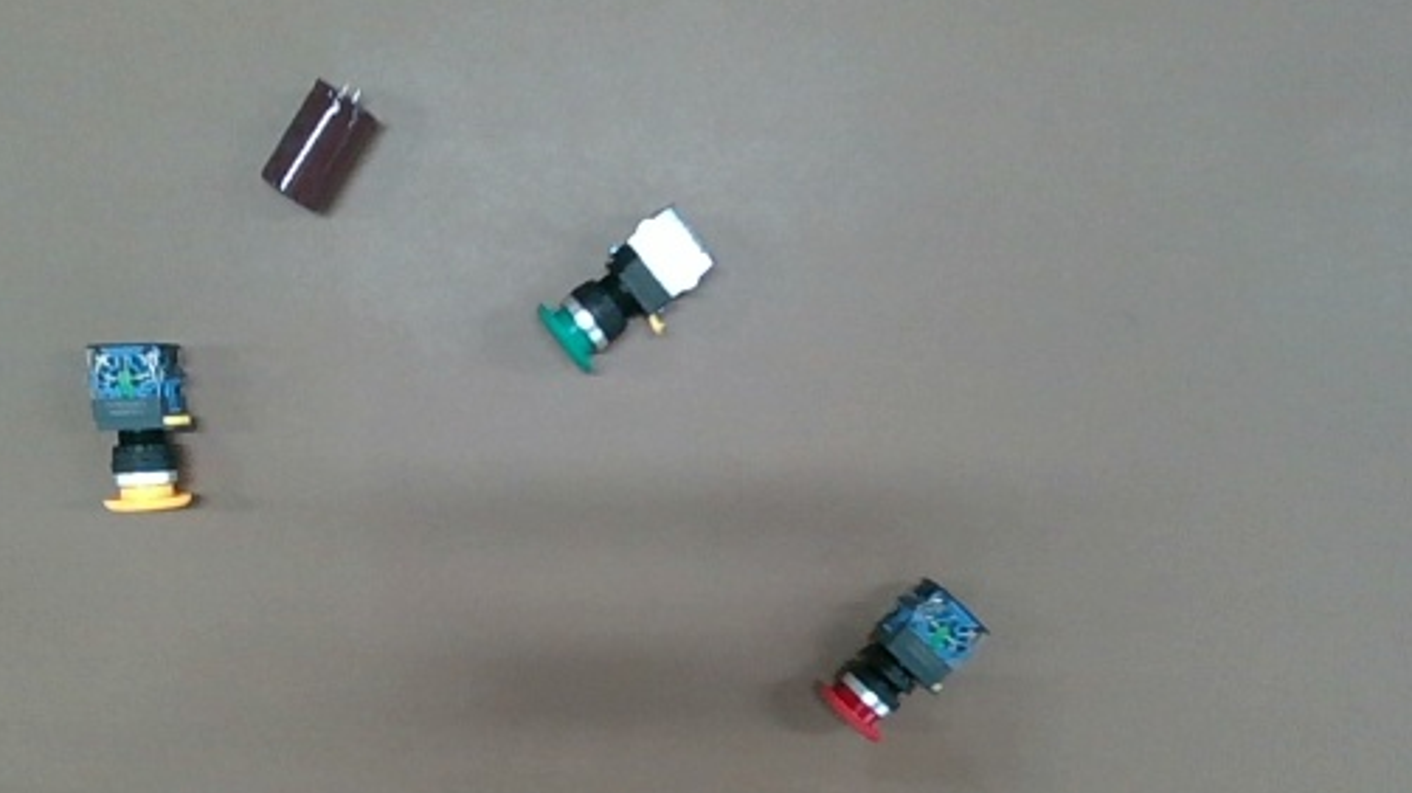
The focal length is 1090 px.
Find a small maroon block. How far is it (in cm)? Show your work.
Position in the image: (333, 130)
Edges: (290, 195), (354, 93)
Size in the image = √((354 − 290)² + (195 − 93)²) = 120 px
Physical size ≈ 5.3 cm
Depth = focal length × physical size ÷ size in the image = 1090 × 5.3 ÷ 120 = 48.1 cm
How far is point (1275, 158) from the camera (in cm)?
49.7
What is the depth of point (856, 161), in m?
0.500
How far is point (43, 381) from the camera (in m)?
0.524
